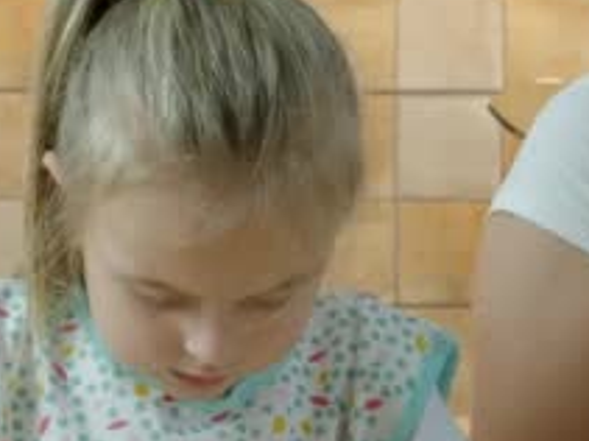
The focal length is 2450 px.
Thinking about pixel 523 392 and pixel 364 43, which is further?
pixel 364 43

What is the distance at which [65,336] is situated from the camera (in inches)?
51.2

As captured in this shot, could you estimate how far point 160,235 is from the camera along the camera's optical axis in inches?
44.3

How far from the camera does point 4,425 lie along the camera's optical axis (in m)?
1.28

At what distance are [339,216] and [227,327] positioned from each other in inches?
3.6

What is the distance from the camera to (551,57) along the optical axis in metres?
2.48

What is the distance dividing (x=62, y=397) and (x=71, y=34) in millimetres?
196

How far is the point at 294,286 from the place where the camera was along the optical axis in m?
1.15

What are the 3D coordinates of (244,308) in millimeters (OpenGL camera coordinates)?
(-23, -41, -1141)

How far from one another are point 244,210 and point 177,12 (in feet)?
0.41

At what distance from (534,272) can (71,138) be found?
0.28 m

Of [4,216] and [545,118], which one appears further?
[4,216]

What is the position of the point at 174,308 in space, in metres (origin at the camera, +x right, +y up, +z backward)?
(-0.06, -0.04, -1.15)

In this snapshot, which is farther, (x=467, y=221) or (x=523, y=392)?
(x=467, y=221)

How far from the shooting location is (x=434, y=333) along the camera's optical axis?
134 centimetres

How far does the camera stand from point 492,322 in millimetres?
1337

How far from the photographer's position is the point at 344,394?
1.32 metres

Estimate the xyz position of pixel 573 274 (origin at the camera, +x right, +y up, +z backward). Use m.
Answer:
(0.15, -0.03, -1.32)

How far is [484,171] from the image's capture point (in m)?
2.48

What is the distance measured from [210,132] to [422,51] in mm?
1345

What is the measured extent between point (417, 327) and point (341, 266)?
109cm
